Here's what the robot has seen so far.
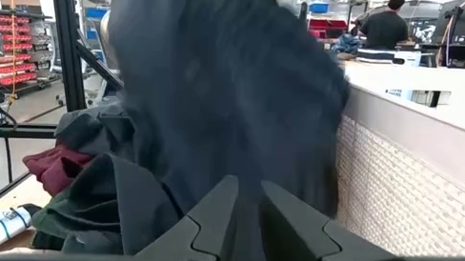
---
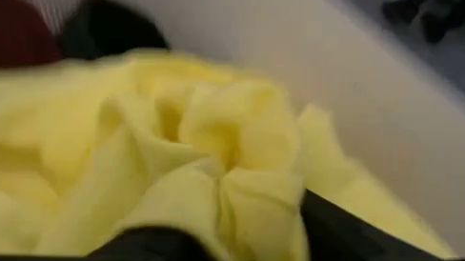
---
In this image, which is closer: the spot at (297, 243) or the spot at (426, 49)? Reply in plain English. The spot at (297, 243) is in front.
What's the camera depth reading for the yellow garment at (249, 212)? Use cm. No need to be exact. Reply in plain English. Its depth is about 7 centimetres.
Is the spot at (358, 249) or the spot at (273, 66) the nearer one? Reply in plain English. Should be the spot at (358, 249).
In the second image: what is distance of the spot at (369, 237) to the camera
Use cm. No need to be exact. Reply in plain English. Maybe 7 centimetres.
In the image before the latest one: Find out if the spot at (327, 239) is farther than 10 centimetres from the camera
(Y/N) N
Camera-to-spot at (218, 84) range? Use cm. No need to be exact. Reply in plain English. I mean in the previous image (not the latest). Roughly 17 centimetres from the viewpoint.
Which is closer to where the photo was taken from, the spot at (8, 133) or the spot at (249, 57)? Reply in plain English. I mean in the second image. That would be the spot at (8, 133).
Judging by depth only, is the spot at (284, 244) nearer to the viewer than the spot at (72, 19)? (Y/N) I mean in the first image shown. Y
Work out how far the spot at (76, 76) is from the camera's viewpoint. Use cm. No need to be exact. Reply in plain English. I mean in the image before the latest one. The spot at (76, 76) sits about 71 centimetres away.
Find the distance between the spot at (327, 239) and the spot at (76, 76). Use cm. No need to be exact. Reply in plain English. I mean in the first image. ~76 centimetres
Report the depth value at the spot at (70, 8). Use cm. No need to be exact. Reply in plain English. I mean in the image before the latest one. 67 centimetres from the camera.
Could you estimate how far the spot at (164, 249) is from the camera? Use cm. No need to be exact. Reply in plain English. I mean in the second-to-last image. 6 centimetres.
